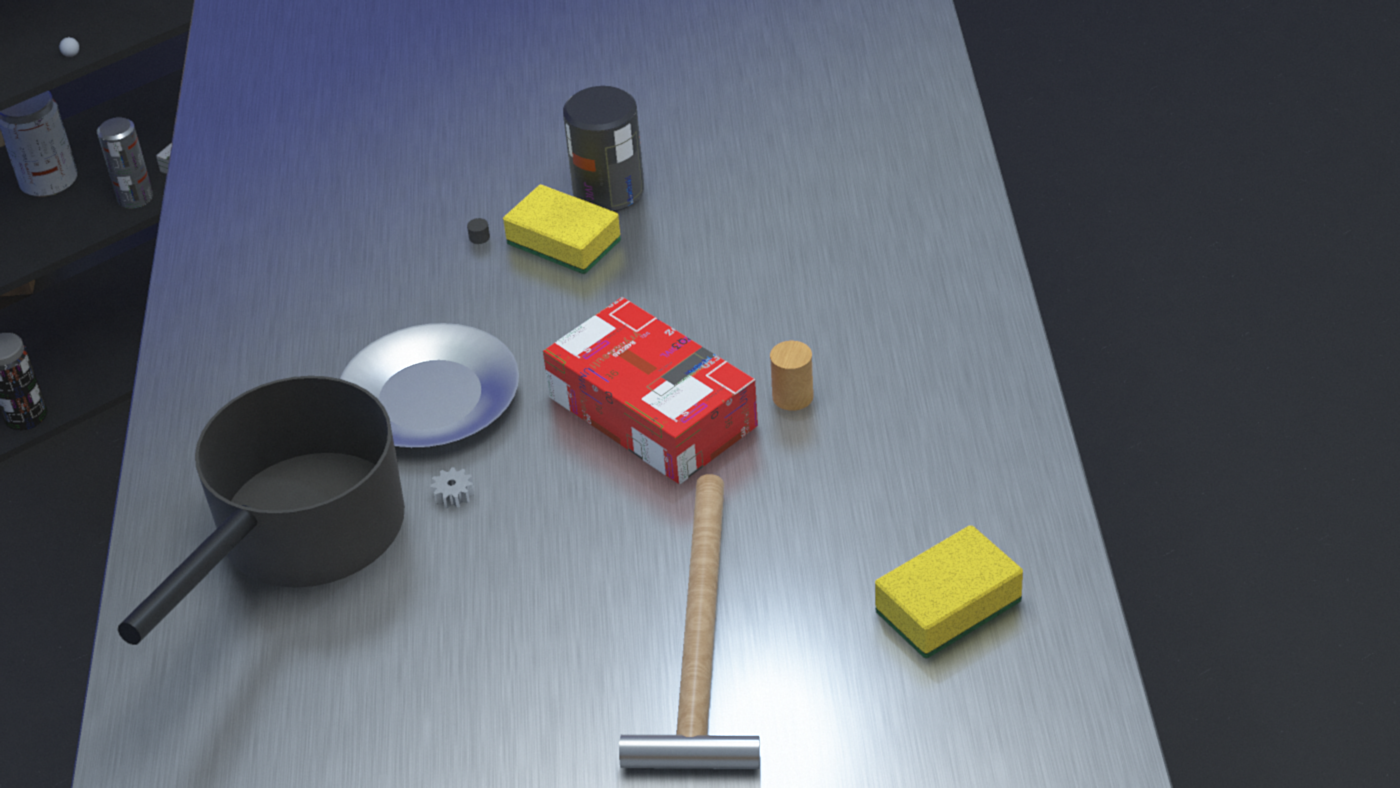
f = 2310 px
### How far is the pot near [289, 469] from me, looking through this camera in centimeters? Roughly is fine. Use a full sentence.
The pot near [289, 469] appears at a camera distance of 210 cm.

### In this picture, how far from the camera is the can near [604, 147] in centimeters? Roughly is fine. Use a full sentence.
The depth of the can near [604, 147] is 229 cm.

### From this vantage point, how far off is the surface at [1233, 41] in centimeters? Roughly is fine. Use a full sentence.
The camera is separated from the surface at [1233, 41] by 409 cm.

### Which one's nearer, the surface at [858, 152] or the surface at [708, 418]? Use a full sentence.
Comparing the surface at [858, 152] and the surface at [708, 418], the smaller distance from the camera belongs to the surface at [708, 418].

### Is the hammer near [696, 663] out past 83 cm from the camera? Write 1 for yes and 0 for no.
1

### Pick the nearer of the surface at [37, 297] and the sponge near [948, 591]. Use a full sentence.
Measured from the camera, the closer of the surface at [37, 297] and the sponge near [948, 591] is the sponge near [948, 591].

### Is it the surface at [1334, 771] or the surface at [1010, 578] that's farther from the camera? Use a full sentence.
In this photo, of the surface at [1334, 771] and the surface at [1010, 578], the more distant one is the surface at [1334, 771].

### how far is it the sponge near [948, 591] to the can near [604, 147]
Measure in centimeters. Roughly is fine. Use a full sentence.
The estimated distance from the can near [604, 147] to the sponge near [948, 591] is 64 cm.

